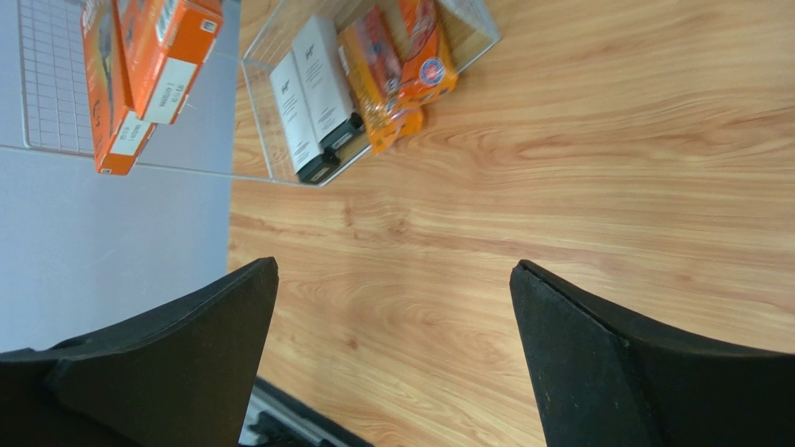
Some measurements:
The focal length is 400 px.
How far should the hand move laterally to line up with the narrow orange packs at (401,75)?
right 0.010 m
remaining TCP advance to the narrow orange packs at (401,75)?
roughly 0.330 m
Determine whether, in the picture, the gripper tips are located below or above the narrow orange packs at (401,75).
below
